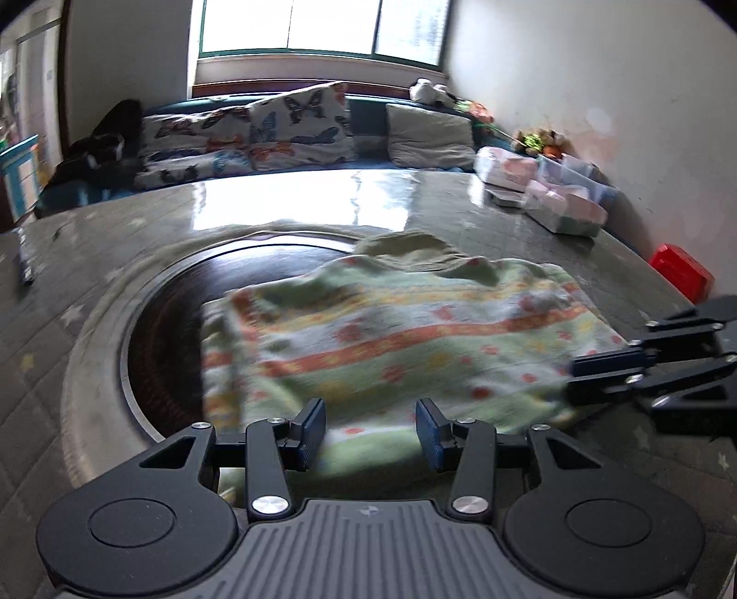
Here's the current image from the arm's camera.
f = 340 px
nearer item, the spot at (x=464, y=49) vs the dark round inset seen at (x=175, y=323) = dark round inset seen at (x=175, y=323)
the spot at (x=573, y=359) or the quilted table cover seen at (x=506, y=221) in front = spot at (x=573, y=359)
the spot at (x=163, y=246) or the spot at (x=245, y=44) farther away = spot at (x=245, y=44)
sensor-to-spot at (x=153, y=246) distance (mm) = 292
